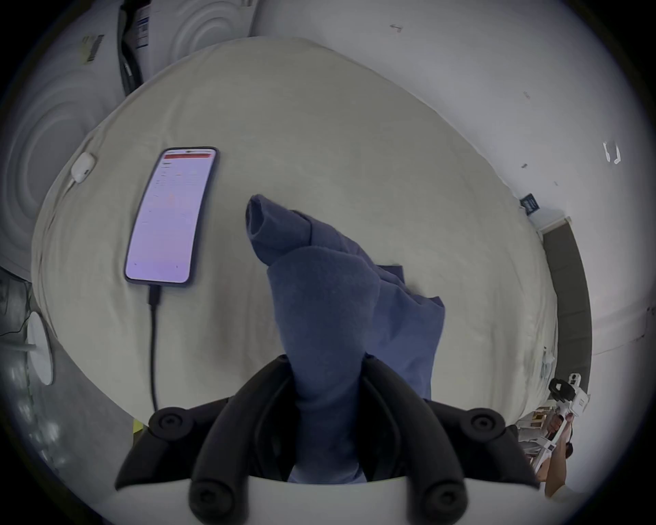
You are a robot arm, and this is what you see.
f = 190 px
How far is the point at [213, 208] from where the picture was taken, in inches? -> 6.8 in
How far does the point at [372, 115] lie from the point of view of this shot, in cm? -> 29.5 cm
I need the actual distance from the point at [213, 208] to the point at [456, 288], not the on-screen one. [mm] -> 340 mm
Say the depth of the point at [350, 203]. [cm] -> 22.4 cm
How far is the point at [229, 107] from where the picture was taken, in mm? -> 202 mm
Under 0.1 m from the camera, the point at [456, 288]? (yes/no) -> no
